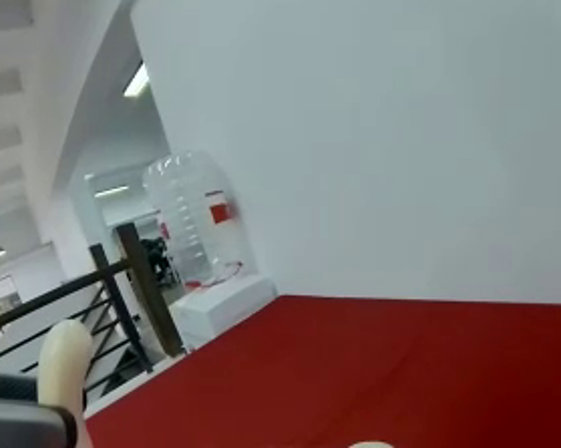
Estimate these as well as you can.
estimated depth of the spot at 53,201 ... 4.49 metres
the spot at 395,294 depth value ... 0.77 metres
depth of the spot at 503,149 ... 0.54 metres
